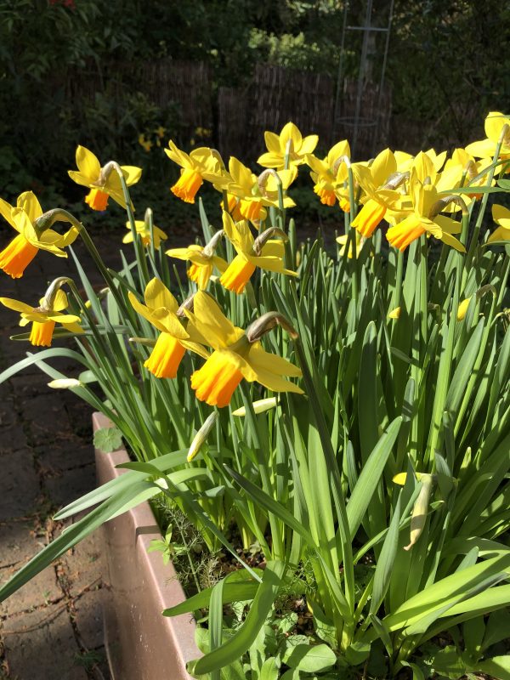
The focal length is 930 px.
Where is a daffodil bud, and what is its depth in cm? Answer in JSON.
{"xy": [420, 509], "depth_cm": 55.6}
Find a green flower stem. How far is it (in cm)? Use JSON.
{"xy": [263, 471], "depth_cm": 62.6}
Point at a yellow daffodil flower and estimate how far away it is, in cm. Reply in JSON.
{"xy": [233, 358], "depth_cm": 48.9}
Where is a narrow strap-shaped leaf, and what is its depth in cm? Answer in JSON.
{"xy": [248, 624], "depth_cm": 53.5}
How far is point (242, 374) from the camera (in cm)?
49.5
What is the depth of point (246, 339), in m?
0.493
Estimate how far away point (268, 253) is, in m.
0.590
